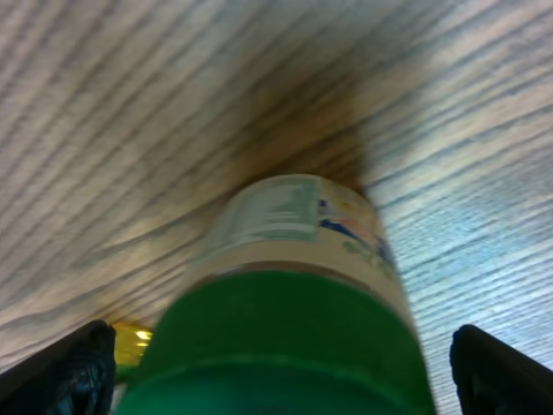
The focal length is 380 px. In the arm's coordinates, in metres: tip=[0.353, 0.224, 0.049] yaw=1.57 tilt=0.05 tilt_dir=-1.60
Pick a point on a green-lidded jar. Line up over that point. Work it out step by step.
Green-lidded jar: pixel (285, 339)
Spot straight below the gripper: (300, 237)
Gap right in the image ≈ 0.001 m
Gap up in the image ≈ 0.028 m, after correcting for the viewing angle (in raw pixels, the point is below the landing spot)
Image right, in the arm's axes = (cos(yaw), sin(yaw)) = (cos(1.57), sin(1.57)) = (0.001, 1.000)
Image up, in the arm's axes = (-sin(yaw), cos(yaw)) = (-1.000, 0.001)
Move = gap right × image right + gap up × image up = 0.001 × (0.001, 1.000) + 0.028 × (-1.000, 0.001) = (-0.028, 0.001) m
Goal = tip + move = (0.353, 0.224) + (-0.028, 0.001) = (0.325, 0.225) m
Length of the move = √((-0.028)² + 0.001²) = 0.028 m
Lined up to begin with (within 0.02 m)? 0.028 ≥ 0.02, so no
